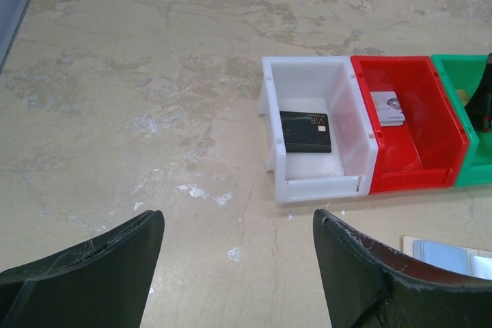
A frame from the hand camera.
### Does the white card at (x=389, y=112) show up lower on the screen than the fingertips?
no

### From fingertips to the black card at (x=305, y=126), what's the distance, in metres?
0.301 m

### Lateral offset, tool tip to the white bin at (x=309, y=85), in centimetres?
right: 8.9 cm

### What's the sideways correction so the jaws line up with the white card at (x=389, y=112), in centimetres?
right: 21.7 cm

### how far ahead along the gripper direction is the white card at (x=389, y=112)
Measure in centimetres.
27.9 cm

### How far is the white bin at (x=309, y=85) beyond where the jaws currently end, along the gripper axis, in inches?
11.3 in

